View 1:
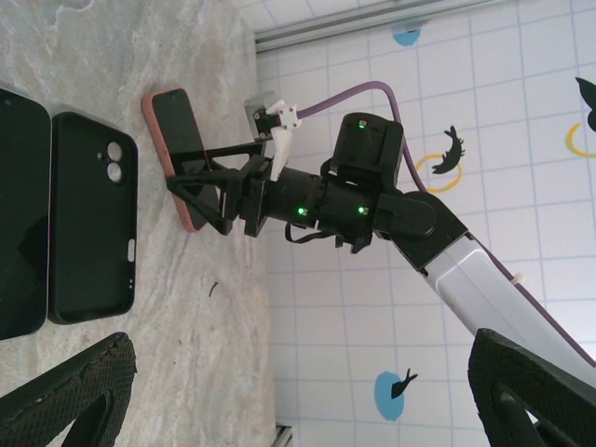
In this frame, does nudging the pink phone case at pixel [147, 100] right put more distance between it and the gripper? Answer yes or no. No
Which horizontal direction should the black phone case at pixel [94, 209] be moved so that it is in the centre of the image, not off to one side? Right
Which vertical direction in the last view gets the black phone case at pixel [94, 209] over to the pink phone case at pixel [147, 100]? Up
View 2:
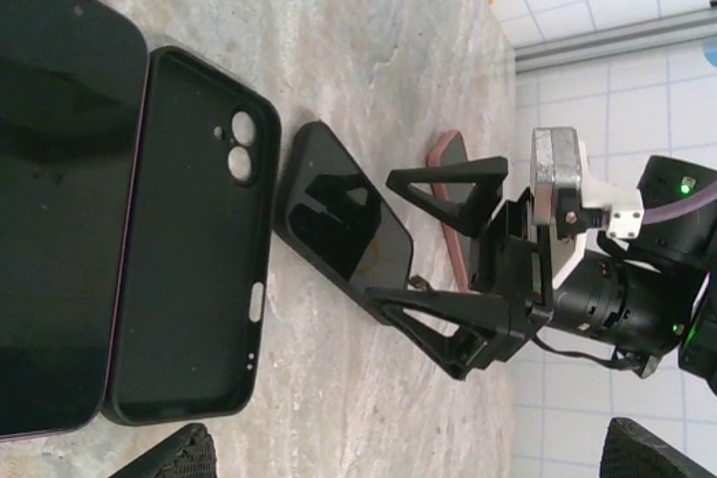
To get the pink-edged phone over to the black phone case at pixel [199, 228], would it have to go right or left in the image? Left
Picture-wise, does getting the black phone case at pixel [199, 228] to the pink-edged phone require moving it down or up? Up
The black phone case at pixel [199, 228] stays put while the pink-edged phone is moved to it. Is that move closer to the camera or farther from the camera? Closer
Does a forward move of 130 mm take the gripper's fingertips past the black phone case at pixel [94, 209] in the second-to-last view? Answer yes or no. No
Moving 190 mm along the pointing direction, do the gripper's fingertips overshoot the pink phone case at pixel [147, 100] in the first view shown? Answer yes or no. No
